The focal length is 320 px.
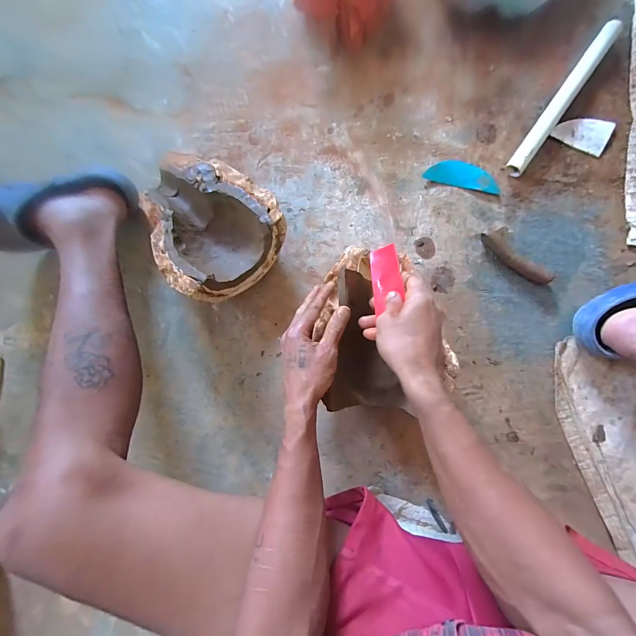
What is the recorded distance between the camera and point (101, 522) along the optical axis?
0.314 metres

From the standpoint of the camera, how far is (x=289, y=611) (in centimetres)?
29.8

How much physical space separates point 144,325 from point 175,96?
1.357 feet

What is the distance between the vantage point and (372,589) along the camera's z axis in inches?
13.80

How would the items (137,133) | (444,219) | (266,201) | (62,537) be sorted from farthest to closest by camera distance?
(137,133), (444,219), (266,201), (62,537)

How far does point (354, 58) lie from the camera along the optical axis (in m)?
0.533

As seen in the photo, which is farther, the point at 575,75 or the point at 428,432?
the point at 575,75

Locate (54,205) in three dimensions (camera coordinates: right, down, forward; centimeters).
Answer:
(-38.4, -16.3, 46.5)

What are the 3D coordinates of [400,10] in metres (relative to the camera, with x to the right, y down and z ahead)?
(0.135, -0.507, 0.525)

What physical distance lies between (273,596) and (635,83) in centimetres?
83.9

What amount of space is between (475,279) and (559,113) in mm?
275

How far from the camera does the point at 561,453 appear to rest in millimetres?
471

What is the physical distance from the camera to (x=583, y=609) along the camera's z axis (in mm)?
238

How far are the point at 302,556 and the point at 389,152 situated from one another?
0.569 meters

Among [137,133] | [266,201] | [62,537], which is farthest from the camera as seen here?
[137,133]

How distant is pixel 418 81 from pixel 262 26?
0.290 meters

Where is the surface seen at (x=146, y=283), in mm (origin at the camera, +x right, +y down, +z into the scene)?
(-302, -60, 563)

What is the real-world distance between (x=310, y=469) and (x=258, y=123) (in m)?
0.554

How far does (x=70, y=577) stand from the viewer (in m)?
0.285

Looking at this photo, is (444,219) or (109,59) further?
(109,59)

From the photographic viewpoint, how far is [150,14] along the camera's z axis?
58.2cm

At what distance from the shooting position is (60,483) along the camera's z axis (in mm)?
311
